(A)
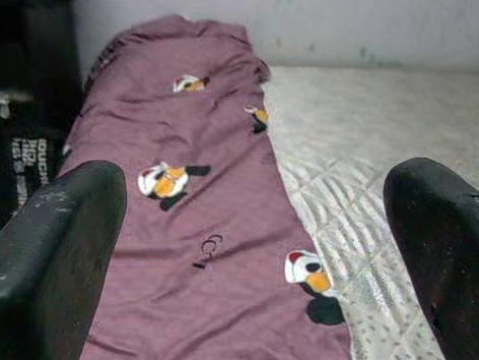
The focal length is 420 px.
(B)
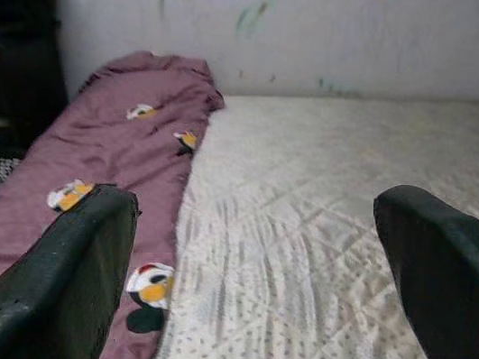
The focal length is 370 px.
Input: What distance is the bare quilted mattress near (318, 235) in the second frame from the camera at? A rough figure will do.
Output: 68cm from the camera.
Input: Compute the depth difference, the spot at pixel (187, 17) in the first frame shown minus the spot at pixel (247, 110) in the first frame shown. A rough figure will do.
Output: Something like 31cm.
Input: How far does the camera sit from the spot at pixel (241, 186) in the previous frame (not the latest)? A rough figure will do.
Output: Looks like 73cm.
